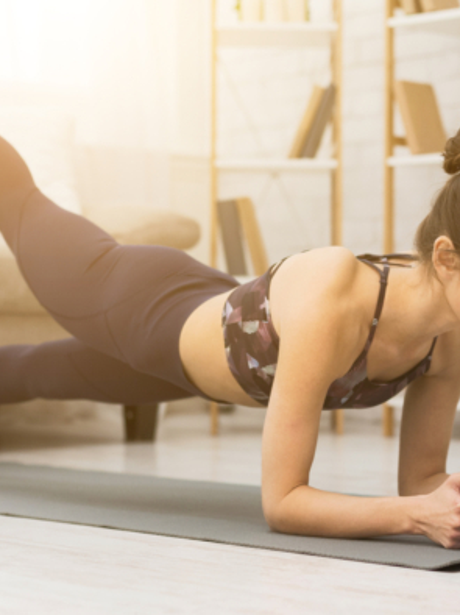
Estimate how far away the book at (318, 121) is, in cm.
360.7
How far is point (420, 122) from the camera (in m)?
3.42
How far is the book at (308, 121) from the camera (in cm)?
360.5
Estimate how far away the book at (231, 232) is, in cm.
367.6
